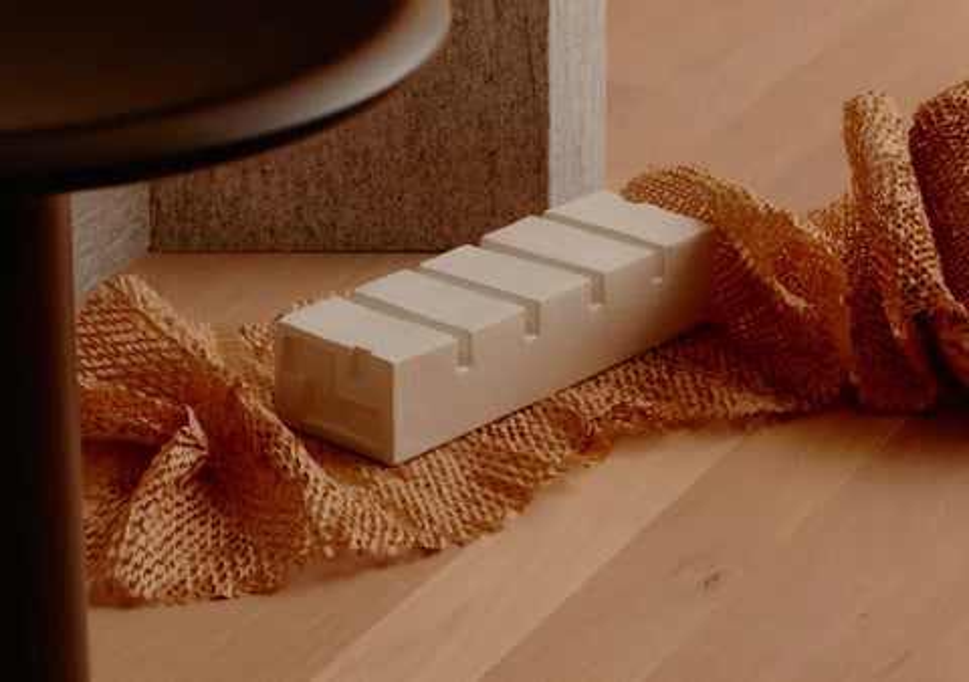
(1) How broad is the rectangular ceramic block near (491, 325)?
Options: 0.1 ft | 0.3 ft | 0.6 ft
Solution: 0.3 ft
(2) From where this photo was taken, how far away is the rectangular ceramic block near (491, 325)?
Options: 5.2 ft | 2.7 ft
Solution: 5.2 ft
